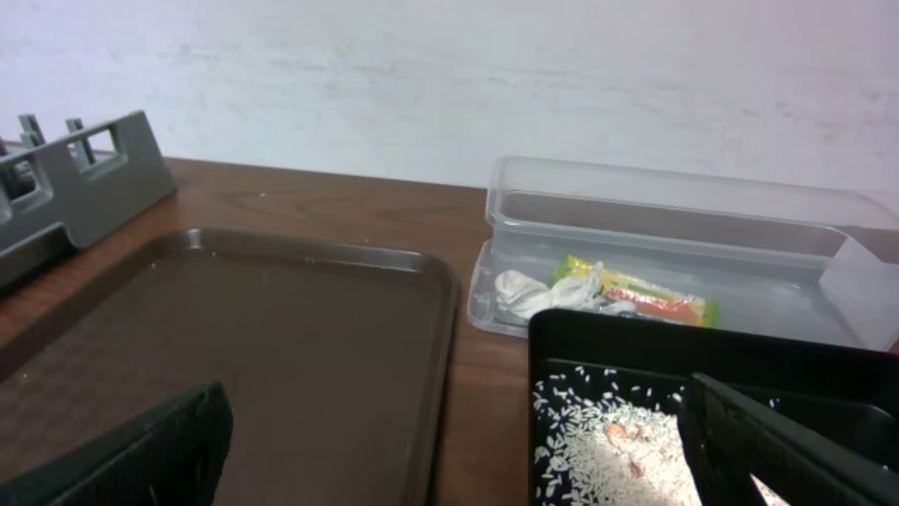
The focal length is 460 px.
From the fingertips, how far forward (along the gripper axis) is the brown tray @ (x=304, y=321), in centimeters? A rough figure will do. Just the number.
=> 23
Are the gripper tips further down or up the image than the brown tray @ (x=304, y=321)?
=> Down
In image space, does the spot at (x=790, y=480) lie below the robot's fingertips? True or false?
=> True
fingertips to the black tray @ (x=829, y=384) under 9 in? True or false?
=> False
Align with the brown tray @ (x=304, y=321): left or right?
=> left
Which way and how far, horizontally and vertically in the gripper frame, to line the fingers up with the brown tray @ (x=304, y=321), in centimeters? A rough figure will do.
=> left 11, down 13
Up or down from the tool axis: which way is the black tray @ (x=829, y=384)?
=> down
